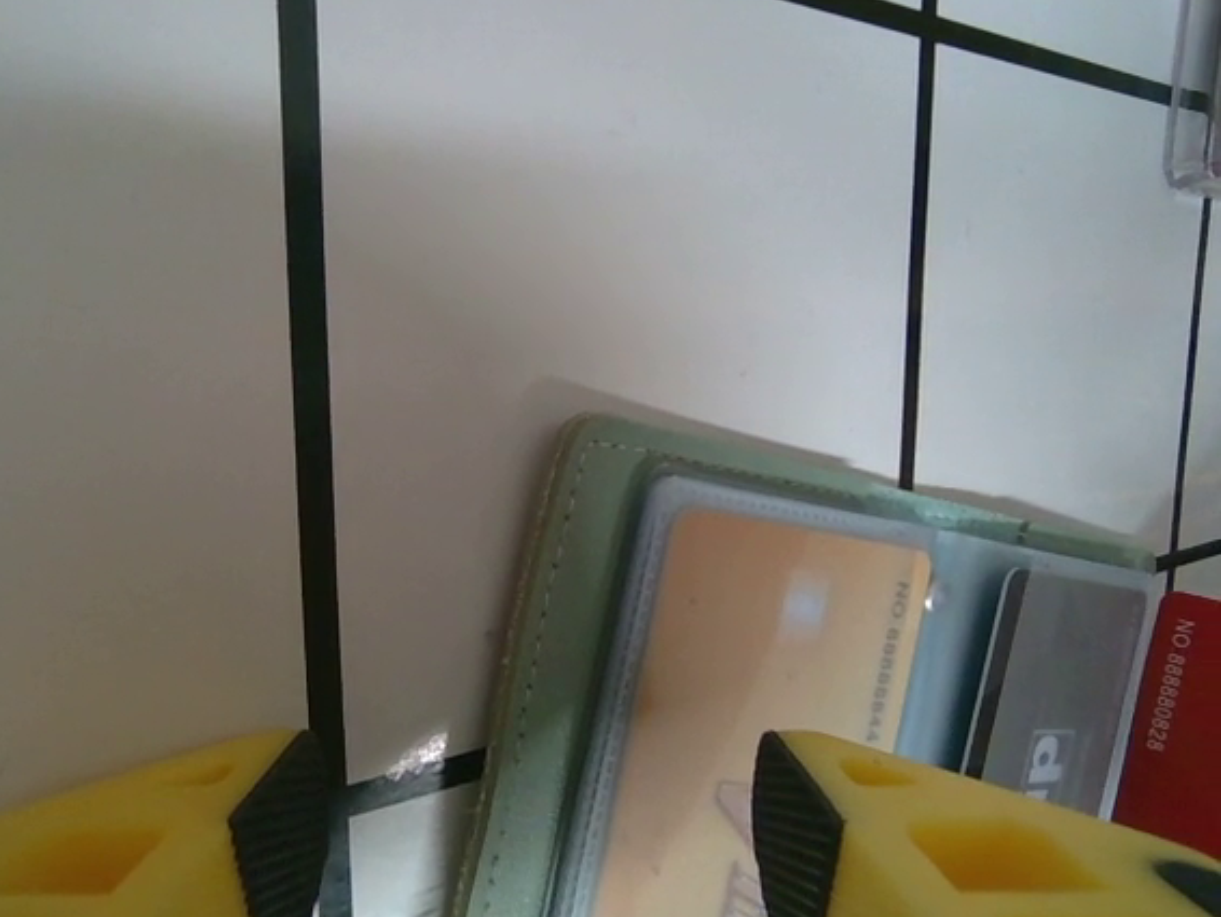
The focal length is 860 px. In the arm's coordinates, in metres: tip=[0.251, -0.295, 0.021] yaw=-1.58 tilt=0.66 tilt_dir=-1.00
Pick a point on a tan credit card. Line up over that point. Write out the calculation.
Tan credit card: pixel (782, 624)
Going straight down, the gripper lands at: (492, 734)
Offset right in the picture: about 0.042 m
Offset up in the picture: about 0.008 m
Picture right, in the arm's axes = (cos(yaw), sin(yaw)) = (cos(-1.58), sin(-1.58)) = (-0.009, -1.000)
Picture up, in the arm's axes = (-sin(yaw), cos(yaw)) = (1.000, -0.009)
Move = offset right * picture right + offset up * picture up = 0.042 * (-0.009, -1.000) + 0.008 * (1.000, -0.009) = (0.008, -0.042) m
Target = tip + move = (0.251, -0.295) + (0.008, -0.042) = (0.259, -0.337) m
Distance to move = sqrt(0.008^2 + (-0.042)^2) = 0.043 m
Lined up before moving (within 0.02 m)? 0.043 >= 0.02, so no
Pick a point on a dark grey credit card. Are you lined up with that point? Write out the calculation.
Dark grey credit card: pixel (1064, 641)
Going straight down, the gripper lands at: (492, 734)
Offset right in the picture: about 0.111 m
Offset up in the picture: about -0.006 m (measured parallel to the ground, though from here the point appears above the landing spot)
Picture right, in the arm's axes = (cos(yaw), sin(yaw)) = (cos(-1.58), sin(-1.58)) = (-0.009, -1.000)
Picture up, in the arm's axes = (-sin(yaw), cos(yaw)) = (1.000, -0.009)
Move = offset right * picture right + offset up * picture up = 0.111 * (-0.009, -1.000) + (-0.006) * (1.000, -0.009) = (-0.007, -0.111) m
Target = tip + move = (0.251, -0.295) + (-0.007, -0.111) = (0.244, -0.406) m
Distance to move = sqrt((-0.007)^2 + (-0.111)^2) = 0.111 m
Lined up (within 0.02 m)? 0.111 >= 0.02, so no
